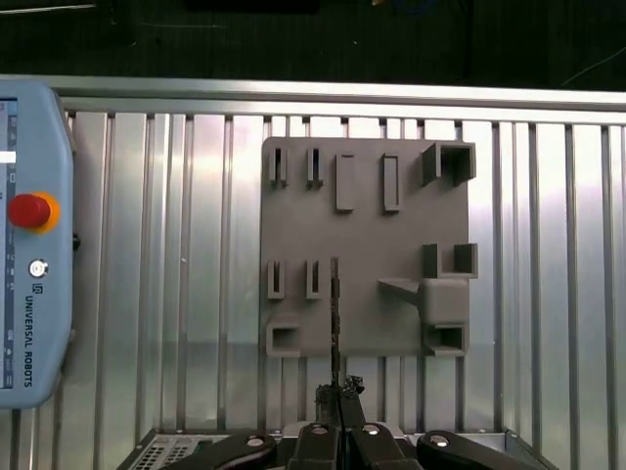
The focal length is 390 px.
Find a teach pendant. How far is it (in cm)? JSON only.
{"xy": [34, 324], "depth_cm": 33.7}
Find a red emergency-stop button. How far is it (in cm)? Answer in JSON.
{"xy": [29, 210], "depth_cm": 32.2}
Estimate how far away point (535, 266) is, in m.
0.398
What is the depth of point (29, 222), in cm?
32.3
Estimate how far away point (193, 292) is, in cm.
38.4
